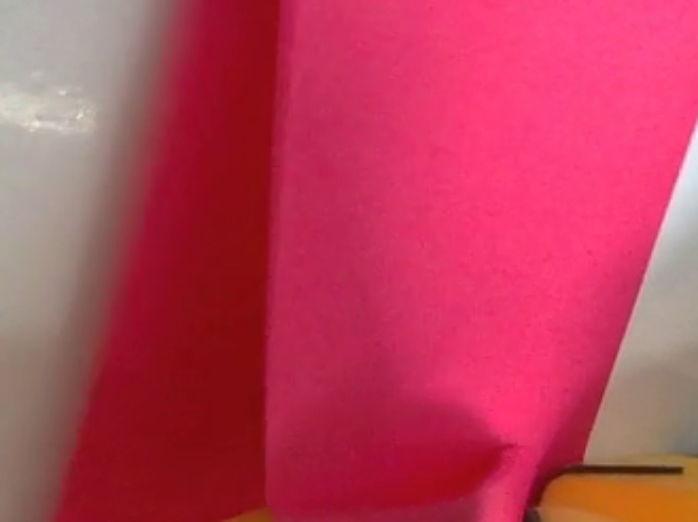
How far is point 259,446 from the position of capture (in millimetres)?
107

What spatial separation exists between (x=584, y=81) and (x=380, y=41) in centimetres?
3.9

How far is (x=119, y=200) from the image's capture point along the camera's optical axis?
0.091 meters

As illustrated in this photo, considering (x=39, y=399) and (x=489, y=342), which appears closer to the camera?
(x=39, y=399)

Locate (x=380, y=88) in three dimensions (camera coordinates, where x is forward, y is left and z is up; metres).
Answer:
(0.104, -0.004, 0.022)

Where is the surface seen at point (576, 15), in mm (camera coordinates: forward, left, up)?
(121, -34, 36)

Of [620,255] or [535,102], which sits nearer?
[535,102]

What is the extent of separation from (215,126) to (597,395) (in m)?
0.087

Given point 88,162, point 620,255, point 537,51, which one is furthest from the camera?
point 620,255

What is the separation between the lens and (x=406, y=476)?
117 mm

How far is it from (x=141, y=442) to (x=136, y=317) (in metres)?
0.015

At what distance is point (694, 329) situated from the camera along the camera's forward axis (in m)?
0.160

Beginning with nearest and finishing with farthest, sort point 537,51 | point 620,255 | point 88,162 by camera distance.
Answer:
point 88,162 → point 537,51 → point 620,255

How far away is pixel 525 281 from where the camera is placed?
0.419 feet

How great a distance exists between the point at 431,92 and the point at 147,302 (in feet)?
0.146

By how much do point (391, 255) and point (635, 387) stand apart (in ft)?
0.223

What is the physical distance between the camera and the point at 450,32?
0.108 meters

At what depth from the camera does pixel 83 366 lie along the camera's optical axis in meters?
0.093

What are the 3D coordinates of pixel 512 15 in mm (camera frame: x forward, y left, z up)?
(113, -23, 34)

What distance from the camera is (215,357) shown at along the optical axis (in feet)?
0.333

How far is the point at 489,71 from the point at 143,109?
0.158ft

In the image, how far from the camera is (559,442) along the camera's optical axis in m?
0.141
